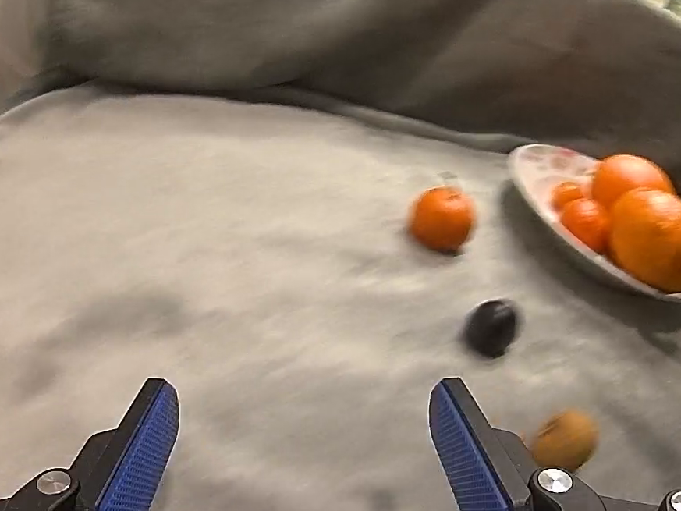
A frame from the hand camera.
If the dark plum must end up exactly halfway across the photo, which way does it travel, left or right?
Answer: Left
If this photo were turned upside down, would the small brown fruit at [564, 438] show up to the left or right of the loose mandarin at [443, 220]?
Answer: Left
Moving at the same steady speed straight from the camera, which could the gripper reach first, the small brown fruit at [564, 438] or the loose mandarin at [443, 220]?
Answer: The small brown fruit
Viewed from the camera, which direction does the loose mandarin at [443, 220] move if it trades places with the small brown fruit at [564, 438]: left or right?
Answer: Right
